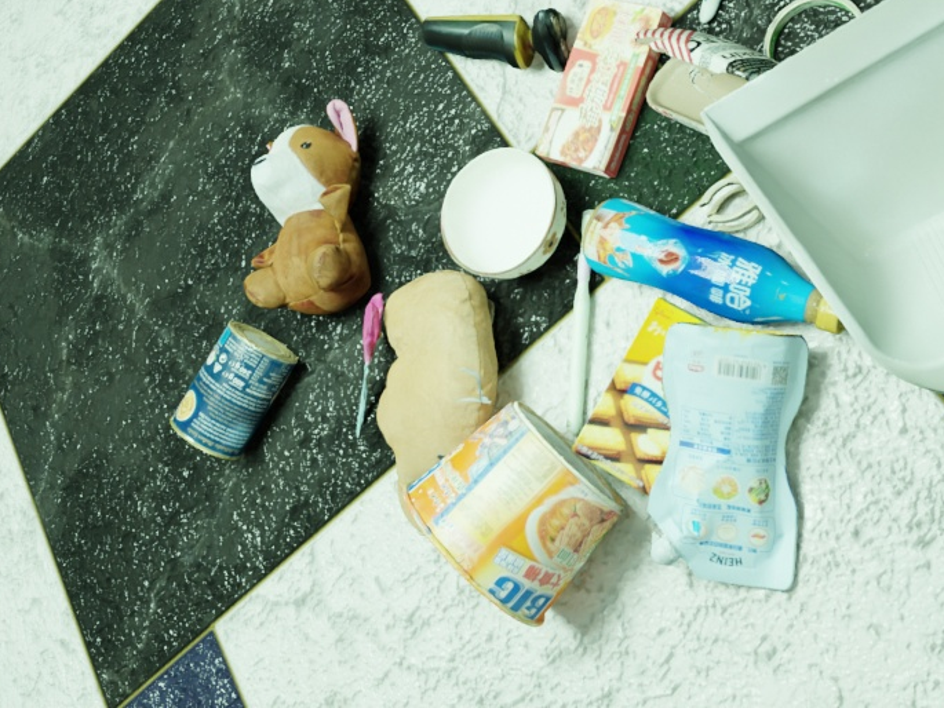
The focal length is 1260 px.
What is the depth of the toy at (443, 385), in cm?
107.9
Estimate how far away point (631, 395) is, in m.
0.969
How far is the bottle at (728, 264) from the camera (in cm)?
99.0
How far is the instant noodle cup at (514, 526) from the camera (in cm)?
98.1
